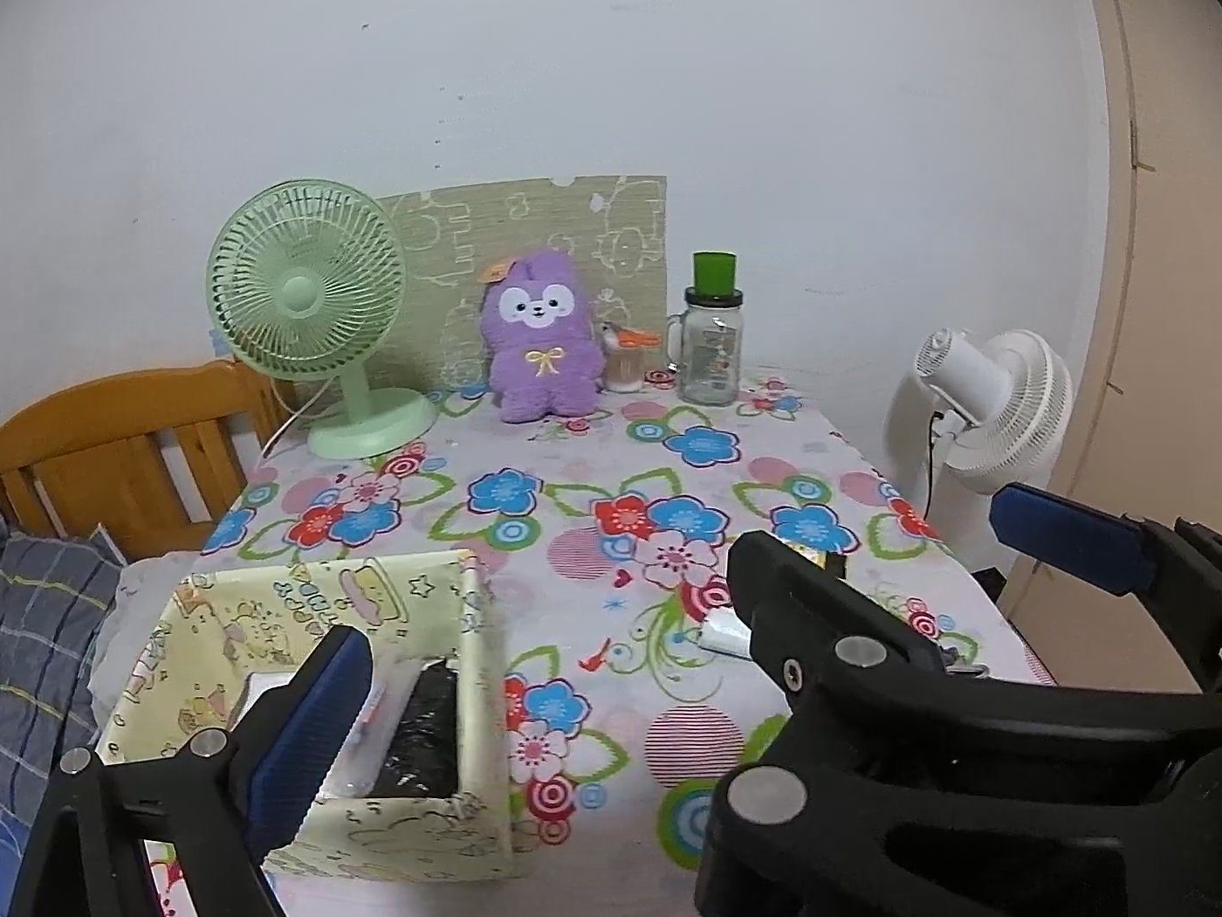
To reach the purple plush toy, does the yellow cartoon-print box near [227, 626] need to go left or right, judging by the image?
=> right
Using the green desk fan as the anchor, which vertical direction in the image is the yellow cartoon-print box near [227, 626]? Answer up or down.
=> down
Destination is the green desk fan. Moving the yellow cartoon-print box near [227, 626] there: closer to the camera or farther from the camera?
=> farther
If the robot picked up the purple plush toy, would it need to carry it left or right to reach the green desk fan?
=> left
